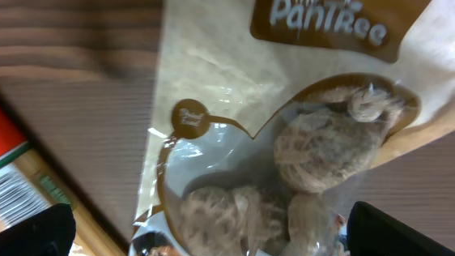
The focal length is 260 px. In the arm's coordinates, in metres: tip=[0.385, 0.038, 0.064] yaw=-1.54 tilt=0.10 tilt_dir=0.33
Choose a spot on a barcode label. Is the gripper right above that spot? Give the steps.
Barcode label: pixel (6, 194)
Where the gripper would land: (199, 142)
Offset right in the picture ≈ -0.113 m
Offset up in the picture ≈ -0.026 m
Picture right, in the arm's axes = (cos(yaw), sin(yaw)) = (cos(-1.54), sin(-1.54)) = (0.031, -1.000)
Picture up, in the arm's axes = (-sin(yaw), cos(yaw)) = (1.000, 0.031)
Move = offset right · picture right + offset up · picture up = -0.113 · (0.031, -1.000) + (-0.026) · (1.000, 0.031) = (-0.030, 0.112) m
Goal = tip + move = (0.385, 0.038) + (-0.030, 0.112) = (0.355, 0.150) m
Distance to move = √((-0.030)² + 0.112²) = 0.116 m
Lined up (within 0.02 m)? 0.116 ≥ 0.02, so no
